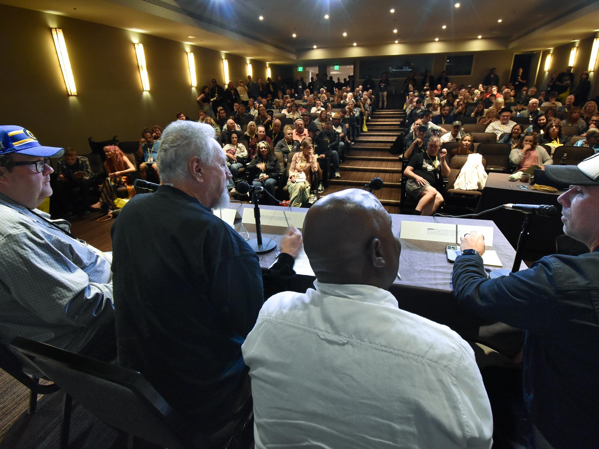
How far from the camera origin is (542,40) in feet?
33.1

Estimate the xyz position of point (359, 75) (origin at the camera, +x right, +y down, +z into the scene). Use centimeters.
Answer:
(329, -815, 1607)

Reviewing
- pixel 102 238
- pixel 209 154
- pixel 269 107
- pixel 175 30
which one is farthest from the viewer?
pixel 269 107

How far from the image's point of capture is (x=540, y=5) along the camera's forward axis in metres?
7.89

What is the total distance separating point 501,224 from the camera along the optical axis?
2.99m

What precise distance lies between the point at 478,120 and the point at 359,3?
460 cm

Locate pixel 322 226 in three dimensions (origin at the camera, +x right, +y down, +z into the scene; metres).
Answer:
(0.05, 0.00, 0.62)

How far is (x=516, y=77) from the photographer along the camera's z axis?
13310 mm

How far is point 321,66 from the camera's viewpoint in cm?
1673

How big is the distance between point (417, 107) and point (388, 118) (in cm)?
233

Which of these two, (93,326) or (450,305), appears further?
(450,305)

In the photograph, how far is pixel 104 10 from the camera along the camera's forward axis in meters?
5.65

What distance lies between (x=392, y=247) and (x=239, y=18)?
36.0 feet

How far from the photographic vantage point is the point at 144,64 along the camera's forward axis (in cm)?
797

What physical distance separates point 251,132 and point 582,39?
11.9 metres

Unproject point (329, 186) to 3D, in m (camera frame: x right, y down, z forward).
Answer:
(0.54, -0.66, 5.18)

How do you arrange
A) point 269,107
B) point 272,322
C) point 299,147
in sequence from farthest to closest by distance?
point 269,107, point 299,147, point 272,322

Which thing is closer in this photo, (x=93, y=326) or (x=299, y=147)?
(x=93, y=326)

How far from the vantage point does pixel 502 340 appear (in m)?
1.37

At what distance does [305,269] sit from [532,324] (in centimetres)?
92

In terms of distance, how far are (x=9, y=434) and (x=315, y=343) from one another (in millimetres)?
1947

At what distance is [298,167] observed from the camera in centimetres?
414
